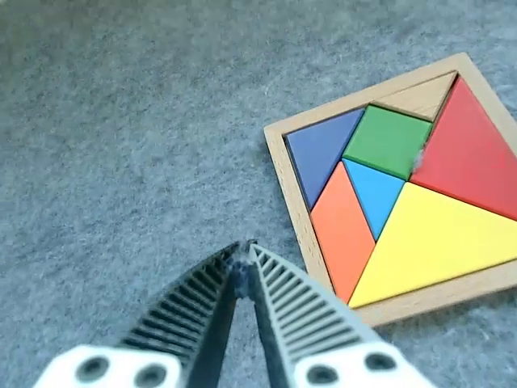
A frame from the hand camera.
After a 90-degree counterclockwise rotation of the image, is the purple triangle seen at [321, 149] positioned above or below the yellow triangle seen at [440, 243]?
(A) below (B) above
A
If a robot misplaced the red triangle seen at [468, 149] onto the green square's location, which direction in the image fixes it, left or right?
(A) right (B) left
A
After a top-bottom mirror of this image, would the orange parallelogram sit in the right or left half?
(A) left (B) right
B
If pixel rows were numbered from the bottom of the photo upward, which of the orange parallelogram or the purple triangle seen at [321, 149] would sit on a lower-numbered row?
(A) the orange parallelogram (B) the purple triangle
A
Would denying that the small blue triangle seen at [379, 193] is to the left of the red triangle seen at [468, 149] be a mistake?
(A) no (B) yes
B
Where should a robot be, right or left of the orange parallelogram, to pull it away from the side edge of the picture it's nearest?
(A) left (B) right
A
